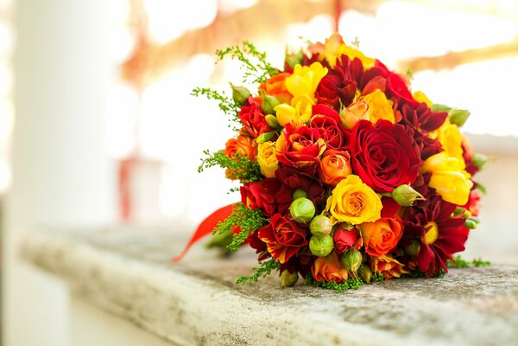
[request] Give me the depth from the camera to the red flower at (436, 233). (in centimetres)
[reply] Estimated at 85.4 cm.
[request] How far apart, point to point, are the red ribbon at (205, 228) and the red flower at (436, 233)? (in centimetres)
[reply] 25.6 cm
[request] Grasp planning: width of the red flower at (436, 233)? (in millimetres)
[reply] It's about 70 mm across.
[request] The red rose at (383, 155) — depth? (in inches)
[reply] Roughly 32.4 in from the viewpoint.
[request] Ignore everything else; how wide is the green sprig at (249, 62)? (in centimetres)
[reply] Looks like 3.4 cm.
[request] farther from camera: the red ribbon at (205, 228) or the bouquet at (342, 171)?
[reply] The farther one is the red ribbon.
